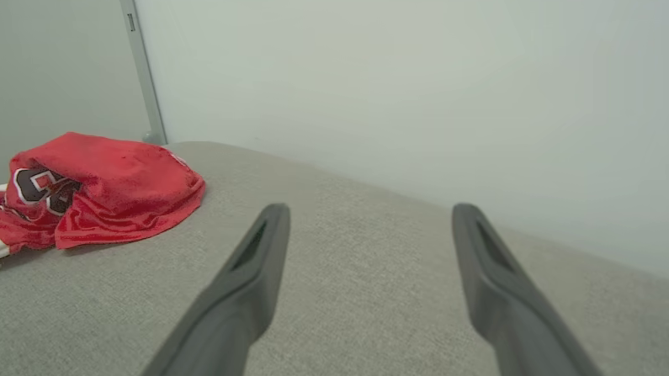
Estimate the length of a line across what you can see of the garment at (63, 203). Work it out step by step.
Actual size ≈ 10.2 cm
Endpoints: (46, 142), (76, 247)
Size in pixels = √((76 - 46)² + (247 - 142)²) = 109 px
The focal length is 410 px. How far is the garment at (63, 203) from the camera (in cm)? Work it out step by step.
Depth = focal length · actual size / size in pixels = 410 · 10.2 / 109 = 38.4 cm
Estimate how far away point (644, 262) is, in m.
0.522
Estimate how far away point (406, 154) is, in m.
0.659
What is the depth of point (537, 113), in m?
0.528
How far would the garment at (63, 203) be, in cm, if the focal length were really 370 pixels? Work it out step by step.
Depth = focal length · actual size / size in pixels = 370 · 10.2 / 109 = 34.6 cm
